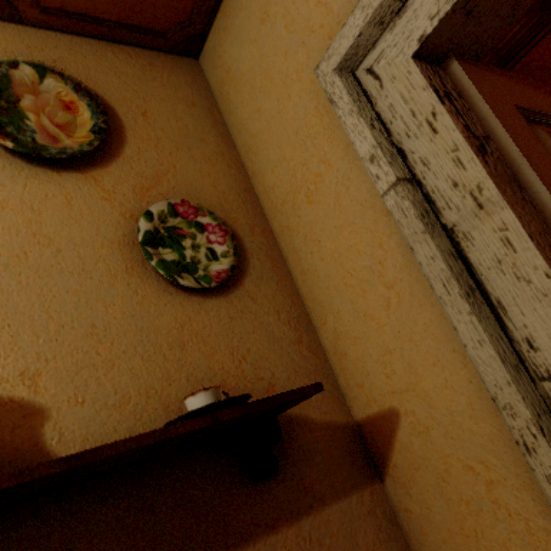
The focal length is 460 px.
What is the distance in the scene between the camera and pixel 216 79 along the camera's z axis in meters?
1.73

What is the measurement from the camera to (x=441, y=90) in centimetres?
105

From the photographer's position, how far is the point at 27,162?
3.96 feet

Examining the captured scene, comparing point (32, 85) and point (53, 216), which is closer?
point (53, 216)

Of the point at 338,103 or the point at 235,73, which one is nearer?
the point at 338,103

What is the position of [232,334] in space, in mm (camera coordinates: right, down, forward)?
(-121, 164, 1247)

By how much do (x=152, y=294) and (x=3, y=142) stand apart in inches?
21.1

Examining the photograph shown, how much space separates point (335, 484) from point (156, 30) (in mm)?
1602

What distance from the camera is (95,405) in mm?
975

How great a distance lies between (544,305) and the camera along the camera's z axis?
0.88 metres

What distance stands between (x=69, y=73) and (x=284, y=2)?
0.68m

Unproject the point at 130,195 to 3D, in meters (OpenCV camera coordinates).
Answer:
(-0.42, -0.23, 1.32)

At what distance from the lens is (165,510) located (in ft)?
3.08

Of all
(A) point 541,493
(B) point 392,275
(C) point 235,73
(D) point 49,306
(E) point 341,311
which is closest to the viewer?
(A) point 541,493

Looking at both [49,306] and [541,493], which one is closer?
[541,493]

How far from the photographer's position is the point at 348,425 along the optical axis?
1.28 meters

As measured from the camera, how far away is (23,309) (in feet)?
3.29

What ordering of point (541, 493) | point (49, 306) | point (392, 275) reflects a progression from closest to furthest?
point (541, 493) → point (49, 306) → point (392, 275)

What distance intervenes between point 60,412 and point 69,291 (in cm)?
29

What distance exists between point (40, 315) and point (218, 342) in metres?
0.44

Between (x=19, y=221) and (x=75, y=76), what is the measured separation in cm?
60

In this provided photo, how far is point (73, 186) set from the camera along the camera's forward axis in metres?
1.24

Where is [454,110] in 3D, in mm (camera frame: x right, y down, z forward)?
(385, -354, 1028)
